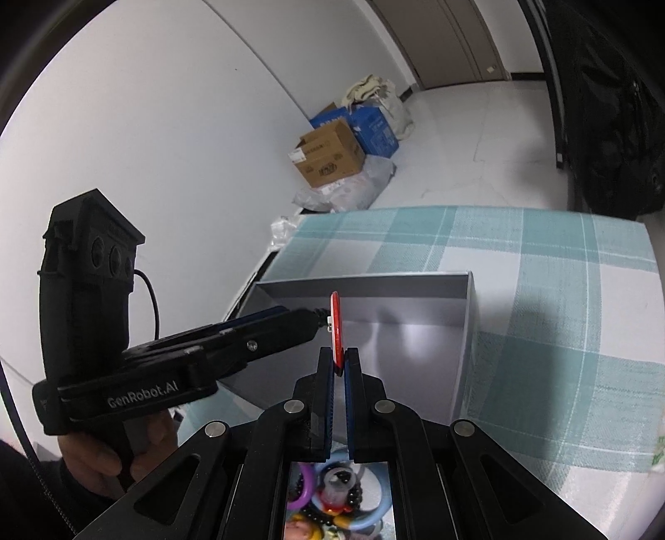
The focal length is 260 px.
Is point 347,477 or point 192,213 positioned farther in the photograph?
point 192,213

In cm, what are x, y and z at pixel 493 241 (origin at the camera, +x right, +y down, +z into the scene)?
(13.1, -4.1, 18.8)

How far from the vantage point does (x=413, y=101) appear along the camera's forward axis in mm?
1636

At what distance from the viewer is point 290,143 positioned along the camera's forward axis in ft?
3.493

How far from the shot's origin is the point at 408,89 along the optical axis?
1.746m

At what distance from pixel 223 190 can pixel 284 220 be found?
296 mm

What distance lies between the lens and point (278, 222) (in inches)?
41.52

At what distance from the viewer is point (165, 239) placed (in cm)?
76.7

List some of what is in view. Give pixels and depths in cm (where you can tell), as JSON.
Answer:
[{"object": "box", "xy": [466, 328], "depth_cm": 10.4}, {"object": "round red-rimmed pin badge", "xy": [335, 328]}]

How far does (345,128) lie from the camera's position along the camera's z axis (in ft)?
3.115

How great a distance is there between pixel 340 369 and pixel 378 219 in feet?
0.700

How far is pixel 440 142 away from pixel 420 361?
129.9 cm

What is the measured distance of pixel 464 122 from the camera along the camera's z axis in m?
1.102

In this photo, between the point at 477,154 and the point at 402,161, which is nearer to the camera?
the point at 477,154

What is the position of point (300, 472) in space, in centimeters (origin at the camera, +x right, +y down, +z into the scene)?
(-2.9, 13.8, 15.5)

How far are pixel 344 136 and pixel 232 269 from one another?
0.728 metres

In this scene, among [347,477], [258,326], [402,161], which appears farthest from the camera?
[402,161]

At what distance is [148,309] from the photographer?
754mm
